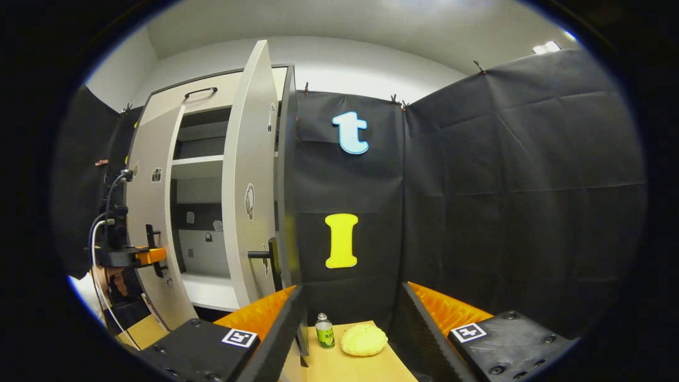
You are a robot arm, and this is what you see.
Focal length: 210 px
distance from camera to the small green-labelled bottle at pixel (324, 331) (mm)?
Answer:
About 490 millimetres from the camera.
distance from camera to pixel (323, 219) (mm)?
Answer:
About 892 millimetres from the camera.
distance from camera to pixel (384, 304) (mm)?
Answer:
About 918 millimetres from the camera.
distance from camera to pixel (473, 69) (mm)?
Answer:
About 1426 millimetres from the camera.
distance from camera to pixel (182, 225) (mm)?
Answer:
About 588 millimetres from the camera.
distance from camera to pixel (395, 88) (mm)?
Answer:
About 1203 millimetres from the camera.
